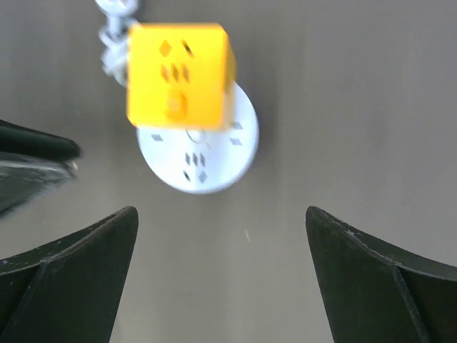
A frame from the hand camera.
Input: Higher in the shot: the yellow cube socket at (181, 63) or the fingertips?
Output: The yellow cube socket at (181, 63).
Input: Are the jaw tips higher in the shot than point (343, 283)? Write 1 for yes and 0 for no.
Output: 1.
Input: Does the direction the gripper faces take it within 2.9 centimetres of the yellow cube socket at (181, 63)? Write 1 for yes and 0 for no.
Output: 0
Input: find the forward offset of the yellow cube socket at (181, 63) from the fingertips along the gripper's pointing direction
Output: Approximately 7.4 centimetres.
